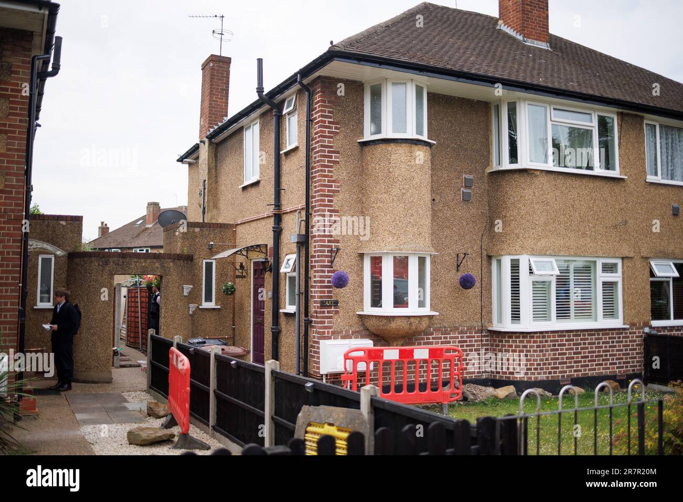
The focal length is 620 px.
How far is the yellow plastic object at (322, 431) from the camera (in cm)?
532.0
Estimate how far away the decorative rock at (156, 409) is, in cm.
1000.8
